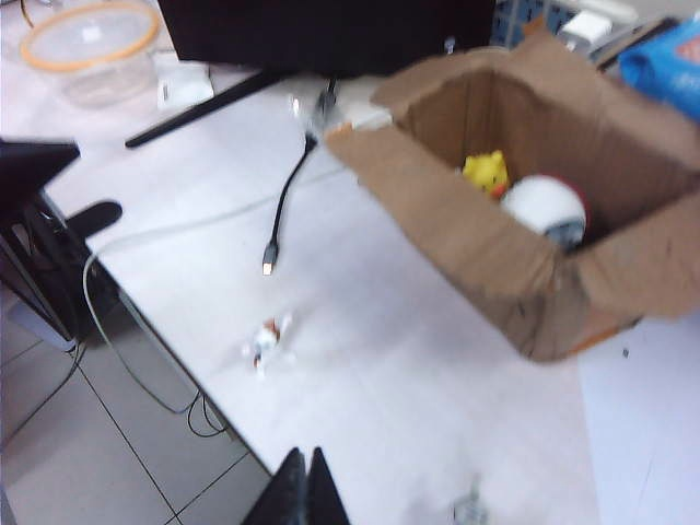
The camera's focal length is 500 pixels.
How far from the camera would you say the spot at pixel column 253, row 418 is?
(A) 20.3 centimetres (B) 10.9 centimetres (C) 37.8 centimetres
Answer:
(C)
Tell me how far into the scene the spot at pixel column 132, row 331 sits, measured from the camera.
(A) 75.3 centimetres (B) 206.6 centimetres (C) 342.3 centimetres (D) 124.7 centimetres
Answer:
(D)
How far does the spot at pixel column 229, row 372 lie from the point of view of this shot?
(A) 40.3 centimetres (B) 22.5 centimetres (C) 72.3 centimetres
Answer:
(A)
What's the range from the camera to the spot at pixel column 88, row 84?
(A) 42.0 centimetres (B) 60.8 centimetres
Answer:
(B)
